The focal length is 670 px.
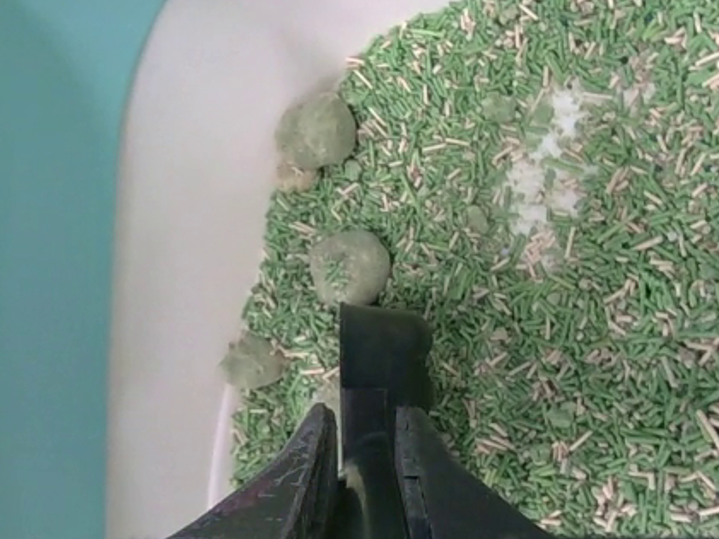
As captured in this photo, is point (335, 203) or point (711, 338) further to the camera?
point (335, 203)

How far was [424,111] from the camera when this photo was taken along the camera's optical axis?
9.94 inches

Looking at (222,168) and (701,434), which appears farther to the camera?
(222,168)

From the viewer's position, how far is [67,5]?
20.2cm

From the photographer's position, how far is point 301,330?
26.6 cm

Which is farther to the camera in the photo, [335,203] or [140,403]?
[335,203]

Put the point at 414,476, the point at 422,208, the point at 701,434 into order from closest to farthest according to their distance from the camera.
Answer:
the point at 414,476
the point at 701,434
the point at 422,208

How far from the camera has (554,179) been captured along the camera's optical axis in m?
0.224

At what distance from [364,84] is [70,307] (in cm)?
13.3

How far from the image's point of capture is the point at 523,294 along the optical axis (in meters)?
0.224

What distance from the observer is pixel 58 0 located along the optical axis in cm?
19.9

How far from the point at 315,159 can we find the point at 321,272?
0.043m

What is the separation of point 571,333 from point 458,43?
109 millimetres

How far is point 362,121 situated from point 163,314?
0.347ft

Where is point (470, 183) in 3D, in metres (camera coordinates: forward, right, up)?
(0.241, 0.040, 0.031)

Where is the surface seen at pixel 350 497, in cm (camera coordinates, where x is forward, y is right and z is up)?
(11.0, -0.1, -3.8)

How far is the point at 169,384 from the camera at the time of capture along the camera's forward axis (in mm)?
252

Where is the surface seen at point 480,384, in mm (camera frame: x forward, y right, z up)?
(229, 42, -40)

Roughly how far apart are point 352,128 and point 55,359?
13.3cm

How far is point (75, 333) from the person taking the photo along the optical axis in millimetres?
219

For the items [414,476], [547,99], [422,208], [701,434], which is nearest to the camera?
[414,476]

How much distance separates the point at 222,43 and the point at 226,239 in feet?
0.238

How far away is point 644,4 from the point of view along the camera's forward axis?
20.6 centimetres
